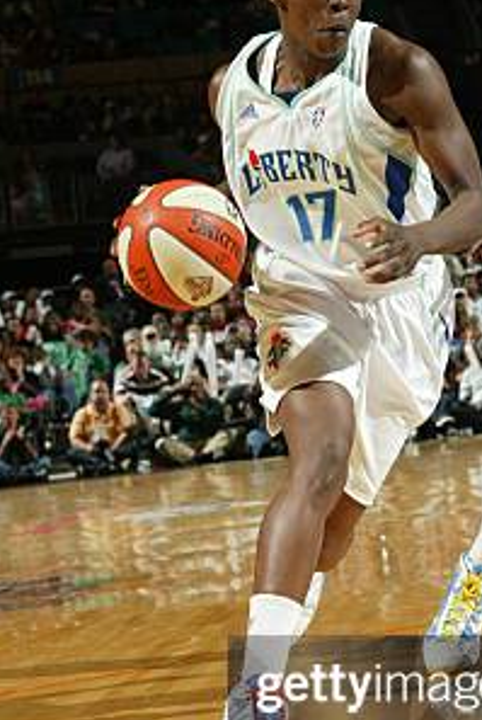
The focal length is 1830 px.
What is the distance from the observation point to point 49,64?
25.0 metres

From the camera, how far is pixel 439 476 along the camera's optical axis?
11404mm

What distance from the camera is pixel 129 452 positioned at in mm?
16933

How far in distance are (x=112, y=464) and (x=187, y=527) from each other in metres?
7.29

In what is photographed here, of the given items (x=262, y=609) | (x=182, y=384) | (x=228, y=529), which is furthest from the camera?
(x=182, y=384)

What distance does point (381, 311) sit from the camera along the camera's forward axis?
13.3 feet

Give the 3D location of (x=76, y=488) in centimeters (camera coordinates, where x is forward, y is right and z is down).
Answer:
(1502, -135, 105)

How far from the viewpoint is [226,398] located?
17100mm

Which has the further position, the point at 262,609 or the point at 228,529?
the point at 228,529

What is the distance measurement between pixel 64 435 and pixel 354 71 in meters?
13.9

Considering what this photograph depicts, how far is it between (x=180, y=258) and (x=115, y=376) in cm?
1325

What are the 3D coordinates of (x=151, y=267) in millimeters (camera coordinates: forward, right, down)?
(4758, -230, -237)

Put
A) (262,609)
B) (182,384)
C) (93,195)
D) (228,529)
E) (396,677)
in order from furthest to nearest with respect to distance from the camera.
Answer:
(93,195), (182,384), (228,529), (396,677), (262,609)

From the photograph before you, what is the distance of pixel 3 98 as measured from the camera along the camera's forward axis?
79.8ft

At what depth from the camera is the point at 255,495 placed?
11521mm

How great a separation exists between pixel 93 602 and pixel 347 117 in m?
3.15

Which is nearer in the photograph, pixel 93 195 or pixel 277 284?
pixel 277 284

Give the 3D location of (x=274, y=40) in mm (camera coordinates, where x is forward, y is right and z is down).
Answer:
(4169, 78, -719)

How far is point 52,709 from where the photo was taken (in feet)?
14.6

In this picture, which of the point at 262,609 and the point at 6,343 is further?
the point at 6,343

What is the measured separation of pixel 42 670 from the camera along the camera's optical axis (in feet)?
16.8

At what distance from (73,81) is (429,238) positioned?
71.3 ft

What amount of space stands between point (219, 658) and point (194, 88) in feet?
65.3
